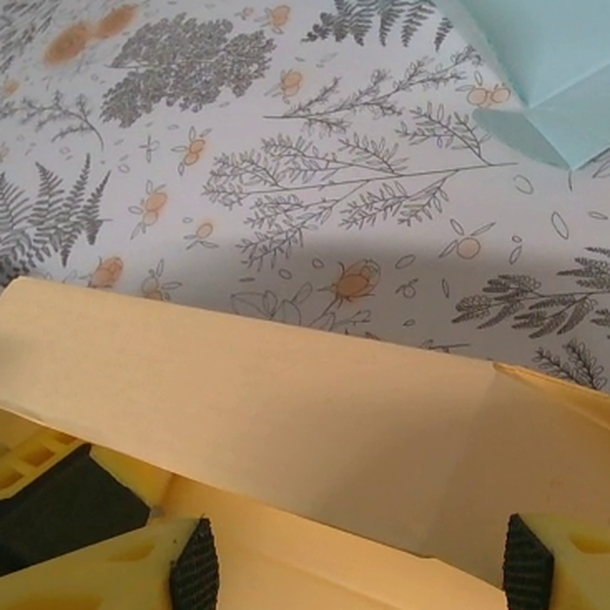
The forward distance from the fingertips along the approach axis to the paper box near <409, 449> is 0.025 m.
